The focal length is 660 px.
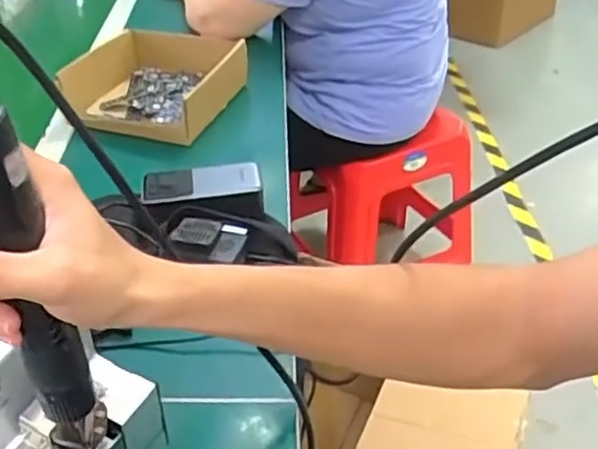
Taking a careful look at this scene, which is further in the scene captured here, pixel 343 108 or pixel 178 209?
pixel 343 108

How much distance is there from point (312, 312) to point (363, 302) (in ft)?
0.10

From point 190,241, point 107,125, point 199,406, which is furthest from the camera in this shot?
point 107,125

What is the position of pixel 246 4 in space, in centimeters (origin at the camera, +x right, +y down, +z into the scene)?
(-9.5, -39.4, 117.4)

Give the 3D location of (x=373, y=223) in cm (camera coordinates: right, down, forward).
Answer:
(17.8, -0.3, 164.5)

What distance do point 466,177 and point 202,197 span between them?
92.6 centimetres

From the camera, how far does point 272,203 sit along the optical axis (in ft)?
2.89

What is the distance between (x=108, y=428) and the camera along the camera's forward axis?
43.2 centimetres

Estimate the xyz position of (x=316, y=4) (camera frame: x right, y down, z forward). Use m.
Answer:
(0.030, -0.395, 1.192)

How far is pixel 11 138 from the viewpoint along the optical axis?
293mm

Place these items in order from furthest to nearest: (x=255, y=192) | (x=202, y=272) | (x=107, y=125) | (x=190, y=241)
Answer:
(x=107, y=125) → (x=255, y=192) → (x=190, y=241) → (x=202, y=272)

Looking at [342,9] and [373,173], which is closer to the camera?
[342,9]

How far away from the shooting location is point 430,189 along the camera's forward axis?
181.2cm

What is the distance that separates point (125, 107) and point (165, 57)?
165 millimetres

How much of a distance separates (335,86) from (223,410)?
2.850 ft

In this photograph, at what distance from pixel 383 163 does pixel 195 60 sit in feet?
1.62

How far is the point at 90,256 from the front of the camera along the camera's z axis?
1.065 feet

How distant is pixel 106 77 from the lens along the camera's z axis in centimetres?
108.8

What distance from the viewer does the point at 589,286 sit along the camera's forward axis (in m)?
0.38

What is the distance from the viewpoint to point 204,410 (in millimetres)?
547

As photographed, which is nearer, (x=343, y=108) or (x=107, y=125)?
(x=107, y=125)

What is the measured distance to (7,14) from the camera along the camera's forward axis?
90.55 inches

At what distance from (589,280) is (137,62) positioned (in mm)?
895
